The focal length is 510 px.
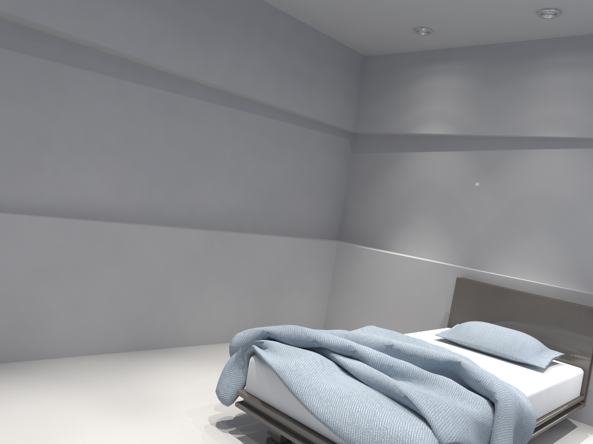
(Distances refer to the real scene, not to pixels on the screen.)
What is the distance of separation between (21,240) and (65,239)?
0.83 ft

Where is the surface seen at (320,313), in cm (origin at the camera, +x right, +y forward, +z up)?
(23, 489, -87)

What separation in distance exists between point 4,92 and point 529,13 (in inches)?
134

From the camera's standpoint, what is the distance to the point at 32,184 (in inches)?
124

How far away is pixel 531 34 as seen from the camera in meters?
3.90

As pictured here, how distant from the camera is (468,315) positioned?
4005mm

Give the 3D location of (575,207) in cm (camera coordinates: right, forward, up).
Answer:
(203, 374, 10)

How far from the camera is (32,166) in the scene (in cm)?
312

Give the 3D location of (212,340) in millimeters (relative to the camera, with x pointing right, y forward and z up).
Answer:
(-671, 4088, -947)

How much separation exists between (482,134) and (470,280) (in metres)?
1.19

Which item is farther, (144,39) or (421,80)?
(421,80)

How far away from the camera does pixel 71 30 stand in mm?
3017

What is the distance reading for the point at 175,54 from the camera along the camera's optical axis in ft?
11.6

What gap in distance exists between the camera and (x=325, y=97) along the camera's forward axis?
4716 millimetres

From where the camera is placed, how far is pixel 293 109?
4.43m

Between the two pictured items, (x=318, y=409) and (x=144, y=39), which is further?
(x=144, y=39)

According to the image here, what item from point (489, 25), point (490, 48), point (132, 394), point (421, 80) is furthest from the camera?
point (421, 80)

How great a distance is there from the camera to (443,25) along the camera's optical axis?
3982 millimetres

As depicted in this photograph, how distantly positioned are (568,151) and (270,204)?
7.85 ft

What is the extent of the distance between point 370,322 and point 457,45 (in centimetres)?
253

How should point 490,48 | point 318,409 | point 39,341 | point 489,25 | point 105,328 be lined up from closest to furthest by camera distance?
point 318,409
point 39,341
point 105,328
point 489,25
point 490,48

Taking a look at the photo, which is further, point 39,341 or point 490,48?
point 490,48

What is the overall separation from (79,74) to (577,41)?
3501mm
